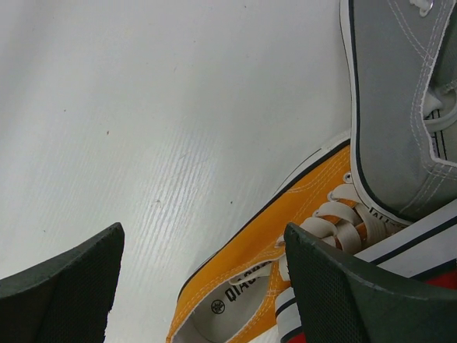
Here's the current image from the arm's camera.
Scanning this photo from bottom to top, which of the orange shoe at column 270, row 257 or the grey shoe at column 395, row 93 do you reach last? the grey shoe
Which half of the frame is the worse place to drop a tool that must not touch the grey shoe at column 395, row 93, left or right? right
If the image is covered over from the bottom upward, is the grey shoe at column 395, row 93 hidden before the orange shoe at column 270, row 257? no
